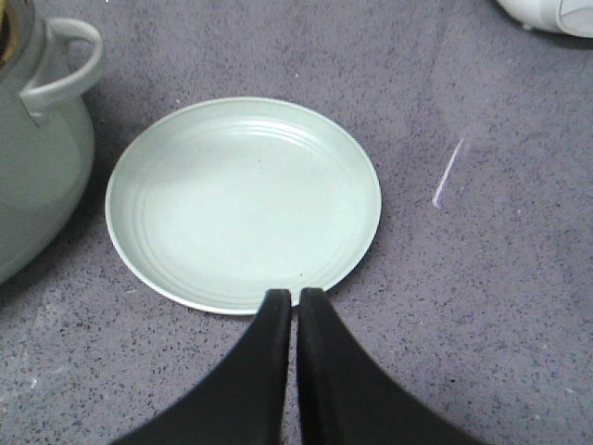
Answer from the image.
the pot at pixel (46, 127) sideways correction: Left by 14.7 cm.
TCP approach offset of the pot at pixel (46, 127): 17.3 cm.
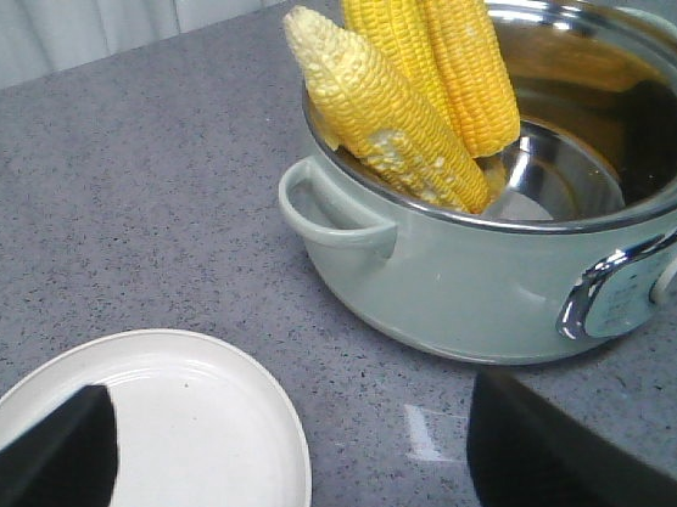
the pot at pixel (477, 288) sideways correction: Right by 9.9 cm.
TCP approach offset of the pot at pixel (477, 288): 18.4 cm.
